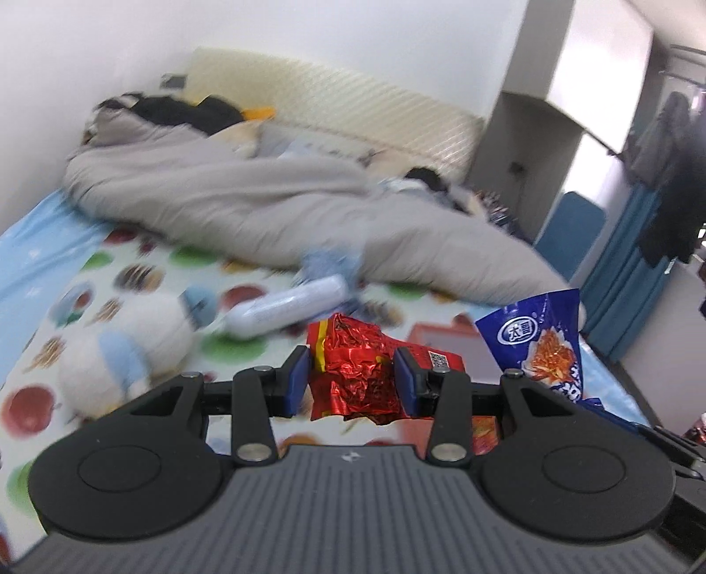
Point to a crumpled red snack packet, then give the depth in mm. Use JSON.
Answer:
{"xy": [358, 375], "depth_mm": 137}

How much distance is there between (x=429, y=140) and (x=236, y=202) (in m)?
1.506

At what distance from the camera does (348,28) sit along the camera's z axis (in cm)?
151.2

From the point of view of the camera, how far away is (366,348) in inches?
5.73

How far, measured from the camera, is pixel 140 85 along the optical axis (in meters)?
1.498

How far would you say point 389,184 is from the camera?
1.301 metres

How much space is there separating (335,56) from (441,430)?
201.5 cm

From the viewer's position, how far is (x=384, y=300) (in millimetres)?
742

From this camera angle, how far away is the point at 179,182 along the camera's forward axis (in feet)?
2.052

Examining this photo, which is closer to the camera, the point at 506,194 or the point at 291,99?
the point at 291,99

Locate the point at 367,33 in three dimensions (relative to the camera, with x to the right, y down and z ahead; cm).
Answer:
(8.0, -140.9, 153.8)

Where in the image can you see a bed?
(40, 230)

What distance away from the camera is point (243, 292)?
61.8cm

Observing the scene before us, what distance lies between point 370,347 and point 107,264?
0.656 metres

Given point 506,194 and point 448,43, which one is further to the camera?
point 506,194

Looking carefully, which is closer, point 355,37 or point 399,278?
point 399,278

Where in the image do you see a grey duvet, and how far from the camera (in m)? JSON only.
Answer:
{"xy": [247, 207], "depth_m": 0.693}

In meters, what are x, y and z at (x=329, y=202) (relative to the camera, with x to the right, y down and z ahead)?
(-0.059, -0.180, 0.792)

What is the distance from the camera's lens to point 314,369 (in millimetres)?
140

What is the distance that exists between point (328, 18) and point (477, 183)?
1.405 m
